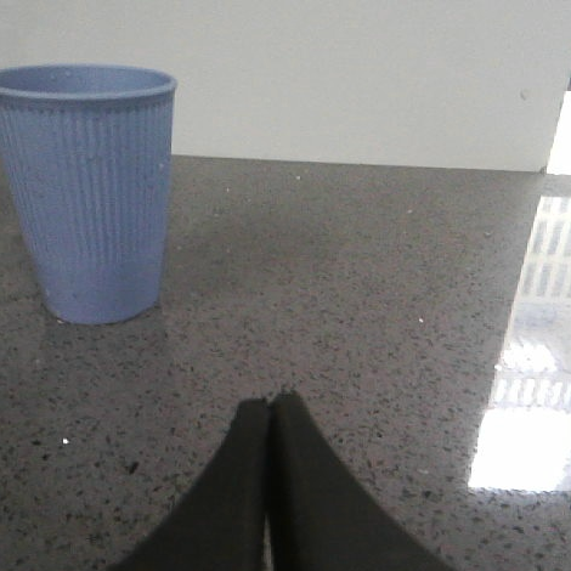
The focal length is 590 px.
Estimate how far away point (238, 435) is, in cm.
9.5
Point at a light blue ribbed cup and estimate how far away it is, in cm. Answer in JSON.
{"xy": [86, 190], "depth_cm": 24.3}
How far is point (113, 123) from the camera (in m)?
0.234
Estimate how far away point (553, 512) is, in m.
0.196
